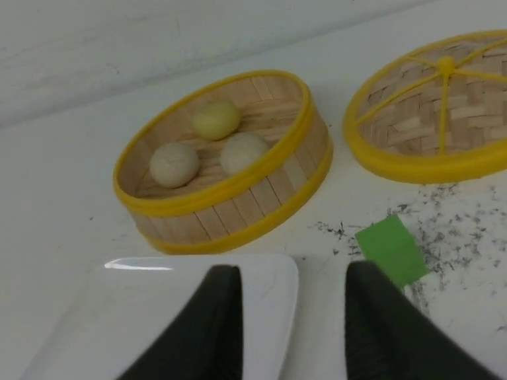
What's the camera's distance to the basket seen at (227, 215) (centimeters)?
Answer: 48.6 centimetres from the camera.
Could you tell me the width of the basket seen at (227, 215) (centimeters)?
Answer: I'd estimate 18.6 centimetres.
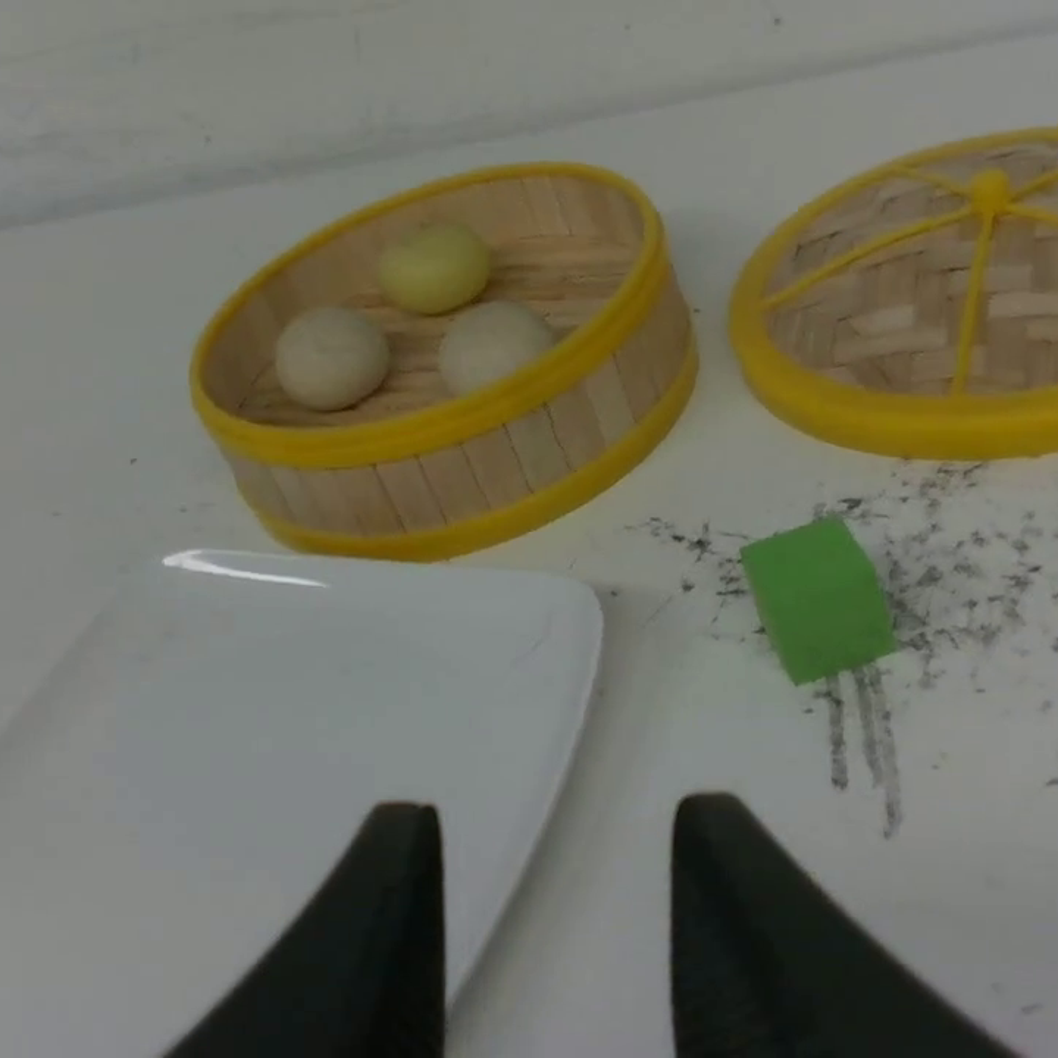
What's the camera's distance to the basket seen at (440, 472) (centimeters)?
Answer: 46.9 centimetres from the camera.
